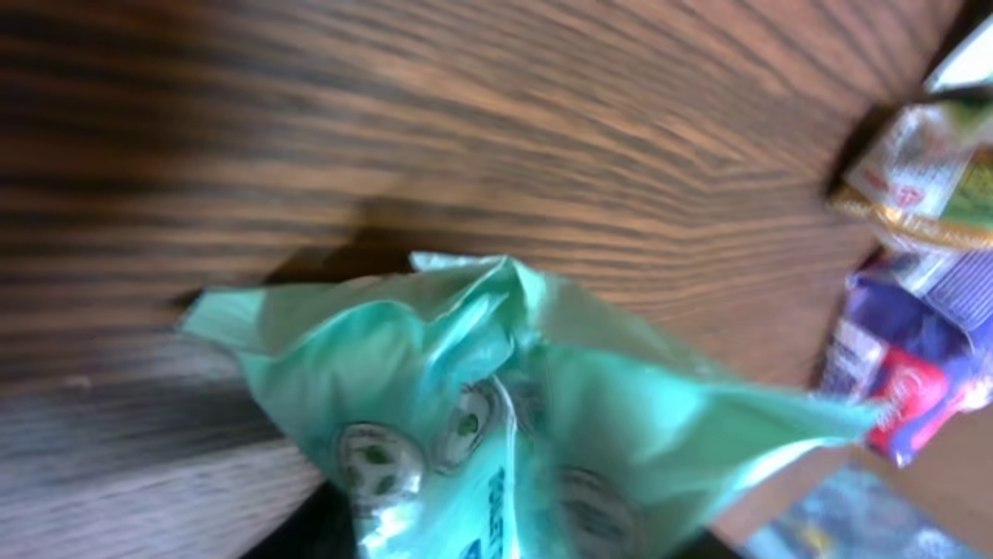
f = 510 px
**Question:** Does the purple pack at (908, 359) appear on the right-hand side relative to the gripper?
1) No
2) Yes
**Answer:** 2

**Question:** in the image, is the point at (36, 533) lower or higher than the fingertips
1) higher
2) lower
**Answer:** 2

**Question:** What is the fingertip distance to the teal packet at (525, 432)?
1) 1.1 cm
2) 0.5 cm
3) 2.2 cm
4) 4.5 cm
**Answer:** 3

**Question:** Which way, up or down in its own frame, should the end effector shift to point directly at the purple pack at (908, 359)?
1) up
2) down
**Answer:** 2

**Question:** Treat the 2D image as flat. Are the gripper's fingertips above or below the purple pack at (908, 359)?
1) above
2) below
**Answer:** 2

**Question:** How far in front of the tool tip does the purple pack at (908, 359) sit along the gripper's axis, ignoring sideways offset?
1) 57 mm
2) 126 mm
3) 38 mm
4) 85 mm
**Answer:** 2

